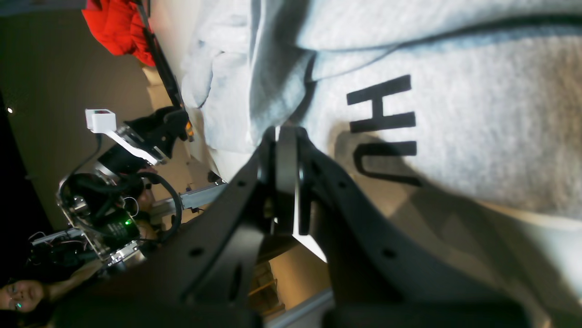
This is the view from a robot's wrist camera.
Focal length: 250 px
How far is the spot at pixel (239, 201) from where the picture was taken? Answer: Somewhere near 7.6 cm.
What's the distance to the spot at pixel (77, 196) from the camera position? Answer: The depth is 39.0 cm.
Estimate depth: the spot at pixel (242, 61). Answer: I'd estimate 24.3 cm.
